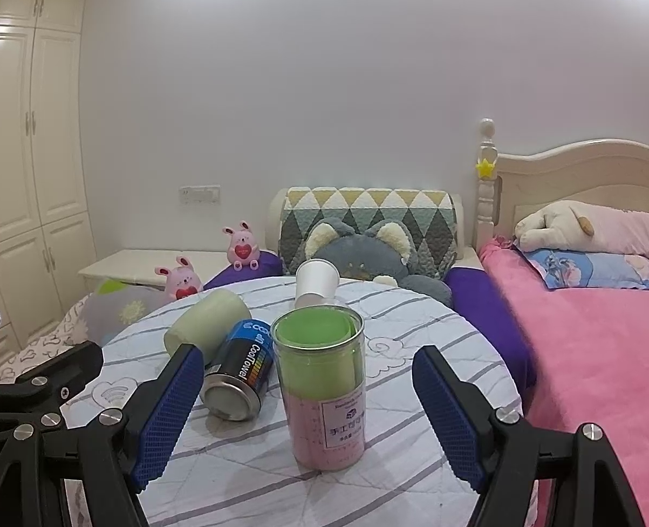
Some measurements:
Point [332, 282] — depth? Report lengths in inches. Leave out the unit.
20.6
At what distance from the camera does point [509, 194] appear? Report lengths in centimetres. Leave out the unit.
117.4
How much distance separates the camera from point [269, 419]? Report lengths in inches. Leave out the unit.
12.0
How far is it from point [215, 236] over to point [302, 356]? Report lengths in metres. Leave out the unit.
1.495
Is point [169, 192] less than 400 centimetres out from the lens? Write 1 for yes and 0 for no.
1
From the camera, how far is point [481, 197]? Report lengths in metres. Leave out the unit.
1.215
